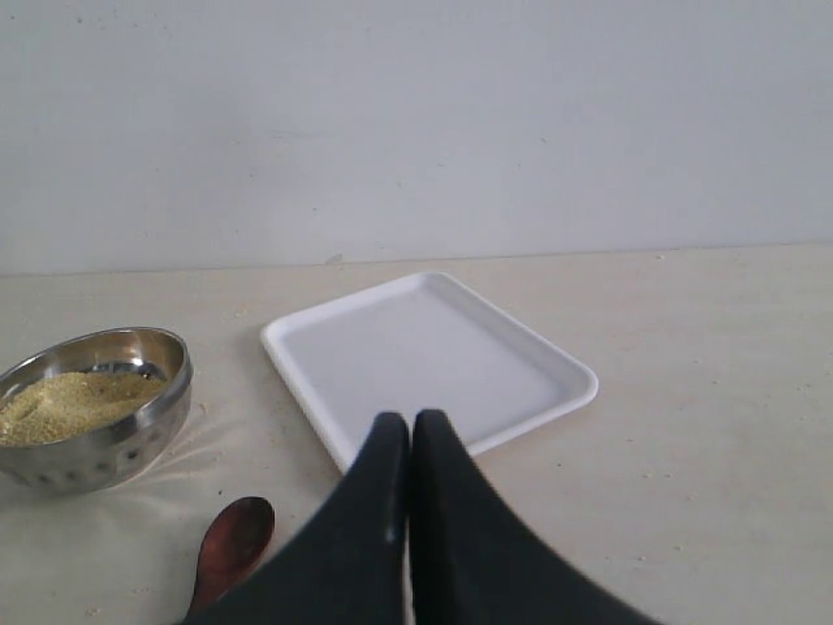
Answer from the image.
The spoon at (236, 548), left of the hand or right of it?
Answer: left
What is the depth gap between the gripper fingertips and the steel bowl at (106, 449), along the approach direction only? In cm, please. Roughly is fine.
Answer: 24 centimetres
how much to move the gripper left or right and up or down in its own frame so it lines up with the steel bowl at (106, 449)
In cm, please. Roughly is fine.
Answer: 19 centimetres to the left and 16 centimetres down
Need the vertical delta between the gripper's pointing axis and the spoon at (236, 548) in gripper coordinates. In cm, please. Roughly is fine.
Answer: 20 centimetres down
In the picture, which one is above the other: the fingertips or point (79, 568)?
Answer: the fingertips
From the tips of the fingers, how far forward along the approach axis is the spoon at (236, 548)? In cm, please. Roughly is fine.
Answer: 19 centimetres
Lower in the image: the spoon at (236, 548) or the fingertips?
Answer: the spoon at (236, 548)
